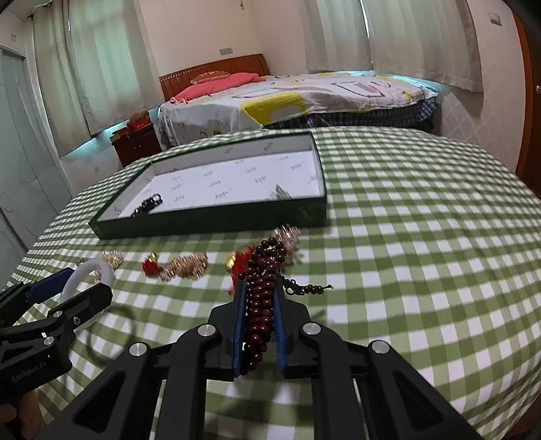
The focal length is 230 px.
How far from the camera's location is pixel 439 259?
0.16 meters

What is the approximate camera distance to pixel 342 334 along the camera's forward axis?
12.9cm

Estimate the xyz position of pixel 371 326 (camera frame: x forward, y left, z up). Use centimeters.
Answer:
(12.8, -6.9, -7.1)

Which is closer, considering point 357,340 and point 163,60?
point 357,340

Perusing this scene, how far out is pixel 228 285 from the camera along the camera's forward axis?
180mm

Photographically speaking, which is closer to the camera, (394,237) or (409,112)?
(394,237)

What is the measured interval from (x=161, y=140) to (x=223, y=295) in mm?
2532

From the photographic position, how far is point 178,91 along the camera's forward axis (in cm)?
210.3

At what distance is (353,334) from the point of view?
5.01 inches

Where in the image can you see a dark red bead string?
[262,292]

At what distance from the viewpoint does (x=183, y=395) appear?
0.04 metres

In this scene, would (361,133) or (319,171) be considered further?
(361,133)

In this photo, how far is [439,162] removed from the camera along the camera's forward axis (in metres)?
0.30

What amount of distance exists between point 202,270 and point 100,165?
267.8cm

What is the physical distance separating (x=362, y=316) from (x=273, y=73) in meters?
3.10

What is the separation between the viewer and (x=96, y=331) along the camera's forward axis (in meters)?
0.15

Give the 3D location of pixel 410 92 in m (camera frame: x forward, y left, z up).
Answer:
(0.970, -0.832, 0.754)

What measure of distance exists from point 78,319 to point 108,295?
0.03 meters
